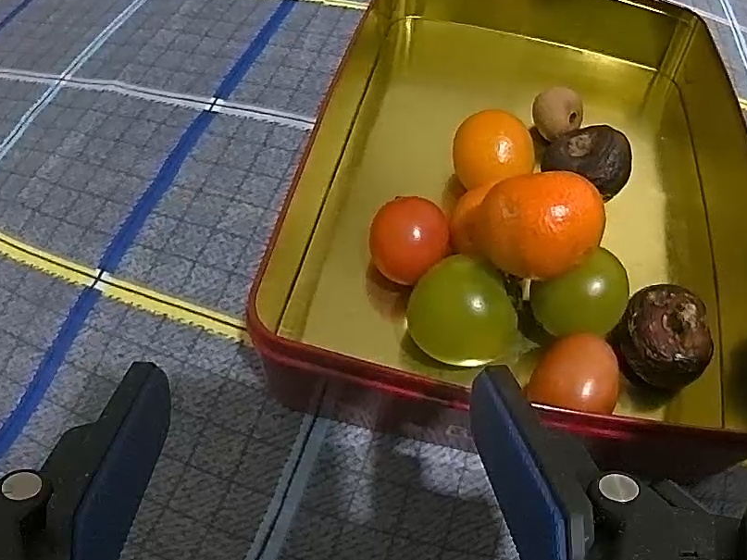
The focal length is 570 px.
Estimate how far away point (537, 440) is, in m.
0.085
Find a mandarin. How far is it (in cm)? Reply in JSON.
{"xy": [538, 220], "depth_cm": 15.1}
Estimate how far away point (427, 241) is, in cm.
19.2
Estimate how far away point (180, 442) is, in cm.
17.8
